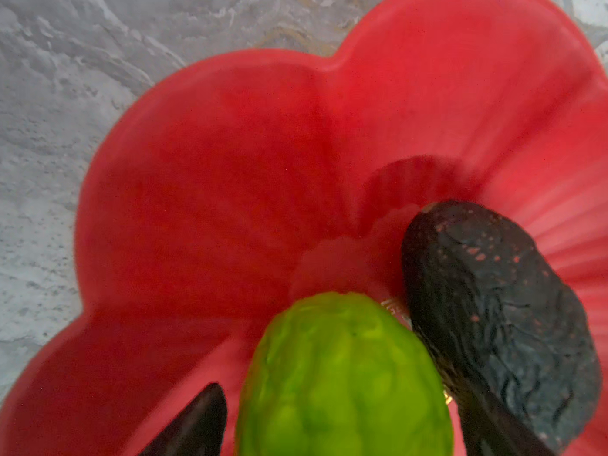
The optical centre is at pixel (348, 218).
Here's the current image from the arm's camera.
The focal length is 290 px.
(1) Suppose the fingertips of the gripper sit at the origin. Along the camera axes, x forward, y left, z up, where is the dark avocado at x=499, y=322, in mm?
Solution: -9, -47, 25
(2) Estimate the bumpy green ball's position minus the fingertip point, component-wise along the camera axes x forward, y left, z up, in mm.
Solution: -21, -2, 8
